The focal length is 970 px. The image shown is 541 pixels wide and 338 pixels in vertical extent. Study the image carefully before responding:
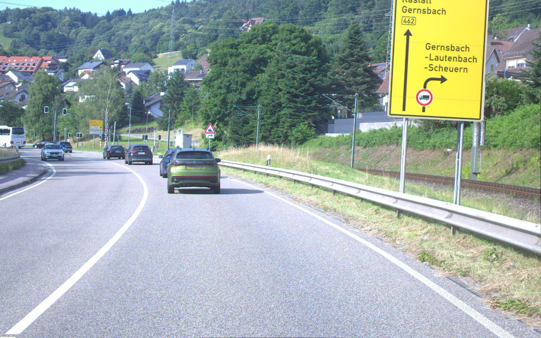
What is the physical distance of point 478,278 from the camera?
11.1 m

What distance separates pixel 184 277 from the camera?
11.4 meters

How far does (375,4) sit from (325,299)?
39.3 ft

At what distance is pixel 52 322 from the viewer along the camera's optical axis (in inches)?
333

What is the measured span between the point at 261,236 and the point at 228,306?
7247mm

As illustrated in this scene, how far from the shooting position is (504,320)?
8.63 m

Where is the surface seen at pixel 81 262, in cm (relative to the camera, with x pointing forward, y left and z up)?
(1279, 248, -128)

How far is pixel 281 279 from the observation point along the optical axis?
11334 millimetres

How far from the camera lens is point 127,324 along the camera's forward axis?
8437 mm

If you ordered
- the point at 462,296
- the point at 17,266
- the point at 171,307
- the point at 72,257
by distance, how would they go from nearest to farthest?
the point at 171,307, the point at 462,296, the point at 17,266, the point at 72,257

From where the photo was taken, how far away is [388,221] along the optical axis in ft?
58.8

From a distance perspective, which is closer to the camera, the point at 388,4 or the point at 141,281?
the point at 141,281

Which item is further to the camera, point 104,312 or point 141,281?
point 141,281

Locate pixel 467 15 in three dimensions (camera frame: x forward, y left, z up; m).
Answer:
(20.38, -4.20, 3.14)

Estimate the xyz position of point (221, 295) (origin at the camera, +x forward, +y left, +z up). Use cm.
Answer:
(1014, 49, -135)

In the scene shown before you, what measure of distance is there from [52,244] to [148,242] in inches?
59.2

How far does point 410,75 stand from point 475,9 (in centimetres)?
192

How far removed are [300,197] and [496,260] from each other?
58.0 ft

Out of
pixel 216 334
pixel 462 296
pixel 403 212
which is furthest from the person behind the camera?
pixel 403 212

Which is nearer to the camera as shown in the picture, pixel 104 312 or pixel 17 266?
pixel 104 312

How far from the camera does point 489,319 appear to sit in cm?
876

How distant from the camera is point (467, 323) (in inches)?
340

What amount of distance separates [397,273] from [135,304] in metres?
3.77
